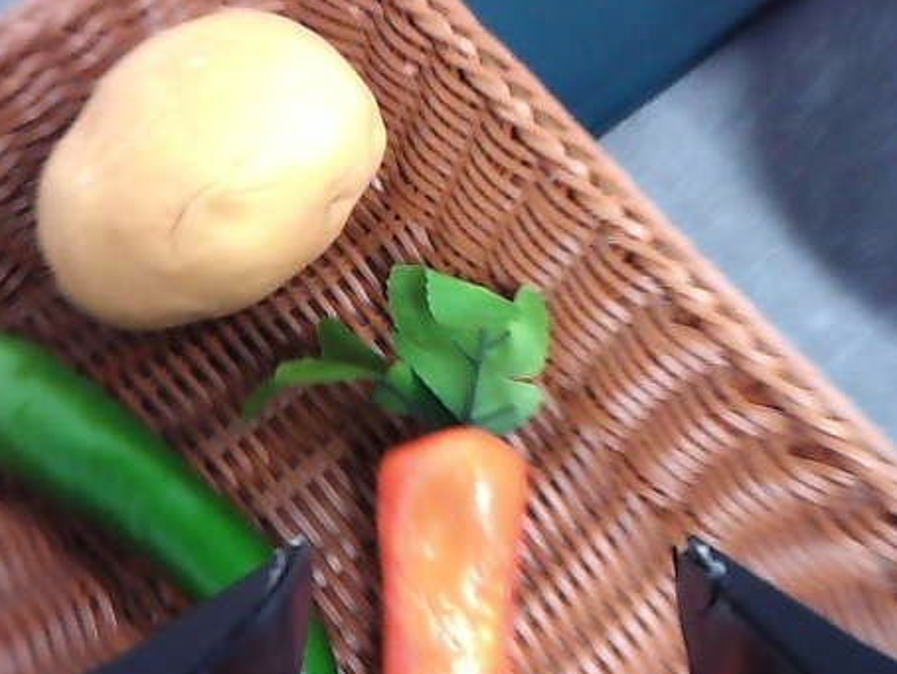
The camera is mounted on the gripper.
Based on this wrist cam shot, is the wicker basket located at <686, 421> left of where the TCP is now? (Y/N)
N
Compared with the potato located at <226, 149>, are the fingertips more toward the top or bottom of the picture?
bottom
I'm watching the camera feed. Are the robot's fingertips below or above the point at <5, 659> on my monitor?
above
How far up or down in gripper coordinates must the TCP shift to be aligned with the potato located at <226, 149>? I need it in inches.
2.0 up
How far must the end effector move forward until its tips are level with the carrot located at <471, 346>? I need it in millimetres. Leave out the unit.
102
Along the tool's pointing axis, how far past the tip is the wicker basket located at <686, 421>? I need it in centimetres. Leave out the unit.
10.1
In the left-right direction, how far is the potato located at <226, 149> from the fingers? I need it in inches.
2.5 left
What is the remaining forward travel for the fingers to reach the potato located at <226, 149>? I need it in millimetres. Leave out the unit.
100
